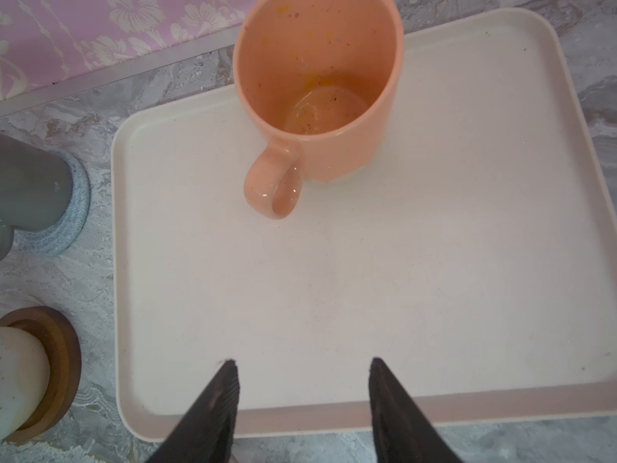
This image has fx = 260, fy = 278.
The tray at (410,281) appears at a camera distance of 0.20 m.
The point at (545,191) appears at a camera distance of 0.19 m.
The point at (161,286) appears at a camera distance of 0.23 m.
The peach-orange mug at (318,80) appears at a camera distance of 0.21 m.
